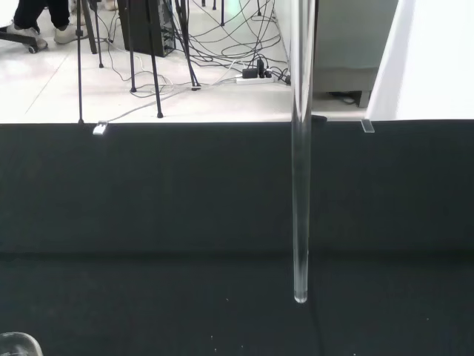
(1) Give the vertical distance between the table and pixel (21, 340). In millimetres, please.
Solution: 88 millimeters
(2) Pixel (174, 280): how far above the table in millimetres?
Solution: 0 millimeters
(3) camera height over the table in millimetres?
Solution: 439 millimeters
